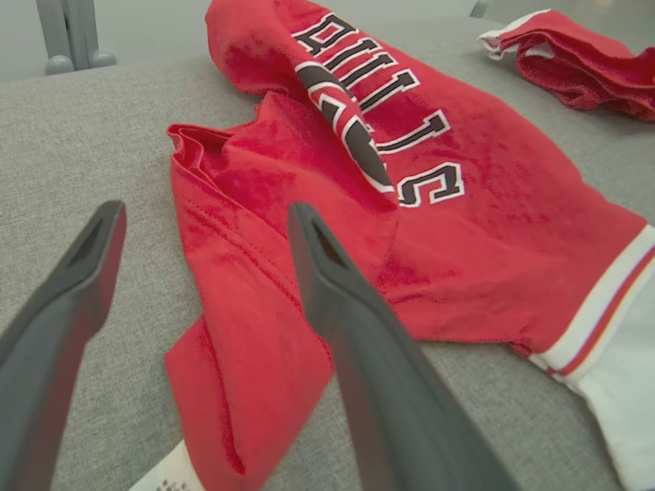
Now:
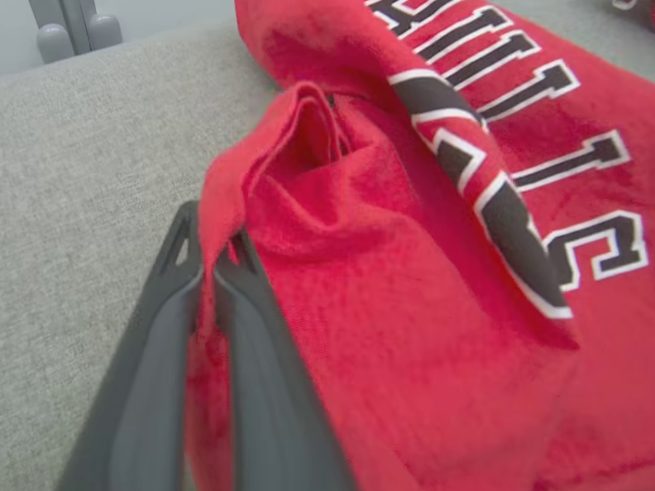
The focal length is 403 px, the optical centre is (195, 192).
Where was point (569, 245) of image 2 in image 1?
[416, 185]
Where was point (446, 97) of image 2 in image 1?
[325, 78]
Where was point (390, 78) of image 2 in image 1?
[296, 68]
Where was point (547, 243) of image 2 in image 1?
[401, 182]
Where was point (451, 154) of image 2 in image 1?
[328, 108]
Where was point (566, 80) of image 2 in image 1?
[411, 81]
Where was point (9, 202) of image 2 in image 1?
[39, 144]
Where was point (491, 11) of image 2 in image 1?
[369, 40]
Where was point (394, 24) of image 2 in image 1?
[310, 48]
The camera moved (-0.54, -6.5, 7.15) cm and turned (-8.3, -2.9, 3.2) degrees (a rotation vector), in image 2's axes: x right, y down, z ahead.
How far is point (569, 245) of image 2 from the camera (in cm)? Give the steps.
In image 1: (416, 185)
Lens distortion: too large to triangulate
Depth by eye ≈ 14.7 cm
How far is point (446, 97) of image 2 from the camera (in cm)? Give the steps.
In image 1: (325, 78)
Lens distortion: small
Corrected for the turn = (325, 78) rotated by (8.3, 2.9, -3.2) degrees = (347, 1)
Disparity in x = 347 − 446 = -99 px
Pixels from centre = 347 − 195 = 152 px
Depth = (focal length × move right − pixels from centre × move ahead) / disparity = (403 × (-0.54) − 152 × 7.15) / (-99) = (-217.62 − 1086.8) / (-99) = -1304.42 / (-99) = 13.2 cm
